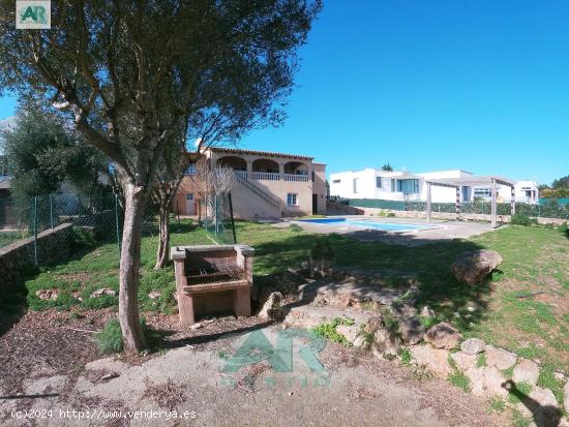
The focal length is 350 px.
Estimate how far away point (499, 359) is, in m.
4.023
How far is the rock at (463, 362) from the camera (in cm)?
420.7
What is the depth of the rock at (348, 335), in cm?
522.1
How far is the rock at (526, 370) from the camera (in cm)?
383.8
